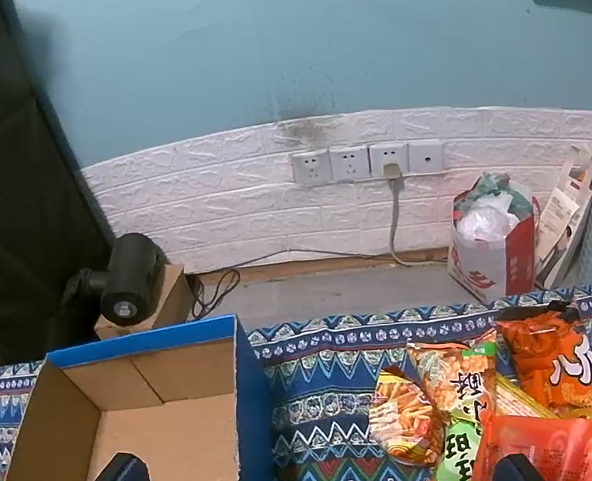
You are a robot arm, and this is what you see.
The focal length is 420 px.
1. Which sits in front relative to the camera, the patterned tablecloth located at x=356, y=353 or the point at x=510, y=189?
The patterned tablecloth located at x=356, y=353 is nearer the lens.
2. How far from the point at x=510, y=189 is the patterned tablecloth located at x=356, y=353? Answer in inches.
Straight line: 24 in.
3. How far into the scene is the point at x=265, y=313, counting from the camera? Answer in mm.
Somewhere near 1018 mm.
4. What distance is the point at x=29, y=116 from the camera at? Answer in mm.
Approximately 740 mm.
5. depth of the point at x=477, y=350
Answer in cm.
31 cm or so.
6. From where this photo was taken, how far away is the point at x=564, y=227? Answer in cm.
Close to 82 cm.
